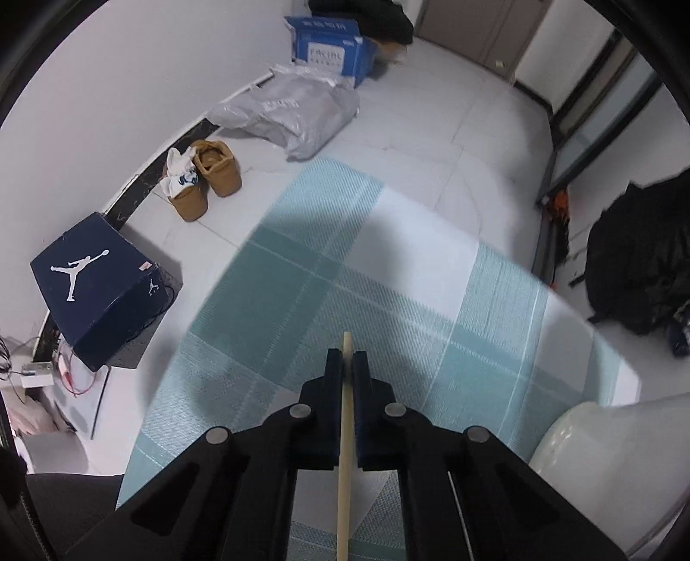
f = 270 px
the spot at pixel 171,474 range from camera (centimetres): 4.6
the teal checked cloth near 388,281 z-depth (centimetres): 14.9
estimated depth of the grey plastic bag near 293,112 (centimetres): 57.6
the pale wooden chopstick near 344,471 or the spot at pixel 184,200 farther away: spot at pixel 184,200
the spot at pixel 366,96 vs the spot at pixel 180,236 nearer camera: spot at pixel 180,236
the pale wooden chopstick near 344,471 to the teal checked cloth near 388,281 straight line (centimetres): 10.6
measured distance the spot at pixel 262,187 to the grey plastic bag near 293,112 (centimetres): 22.5
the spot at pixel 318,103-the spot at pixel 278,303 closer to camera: spot at pixel 278,303
